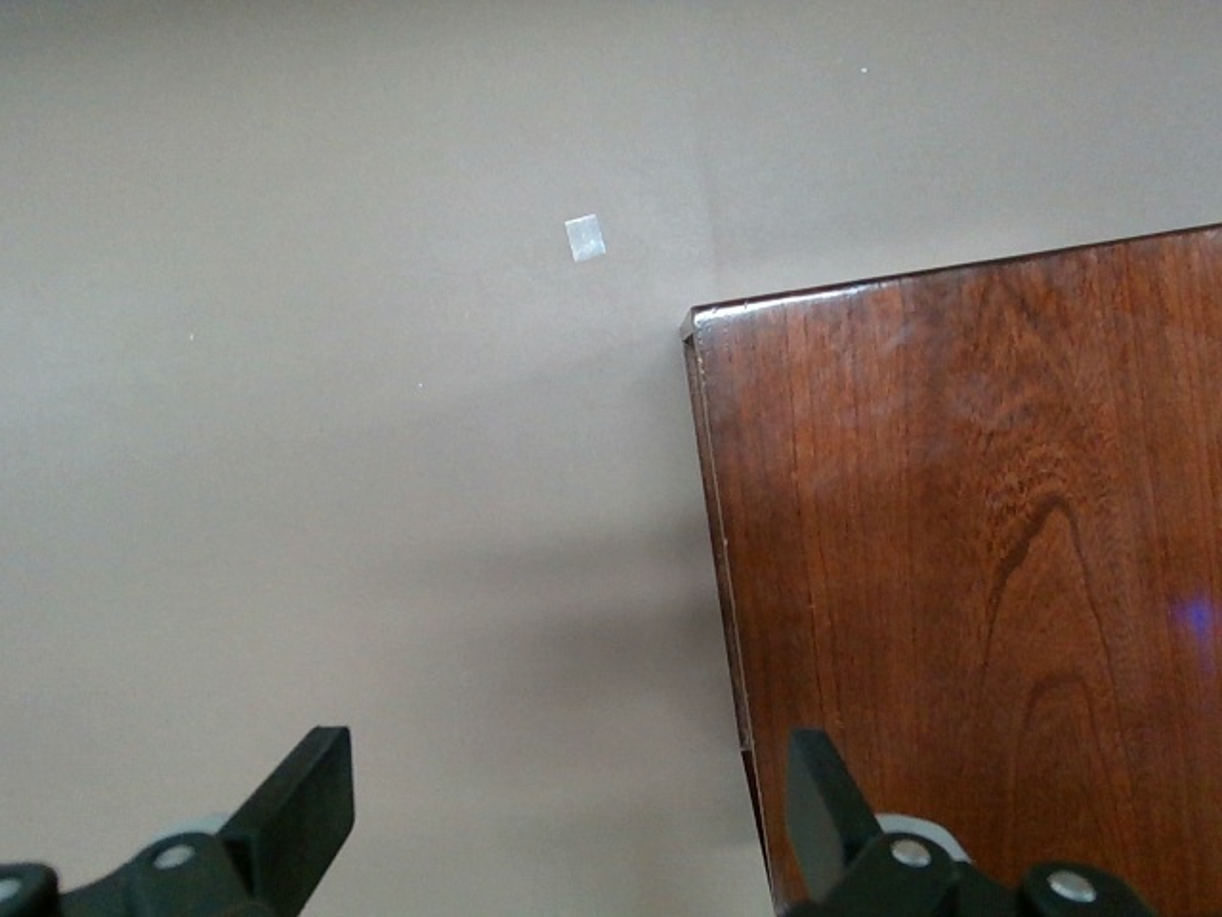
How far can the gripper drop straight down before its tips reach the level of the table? Approx. 0.196 metres.
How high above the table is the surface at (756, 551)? Approx. 0.000 metres.
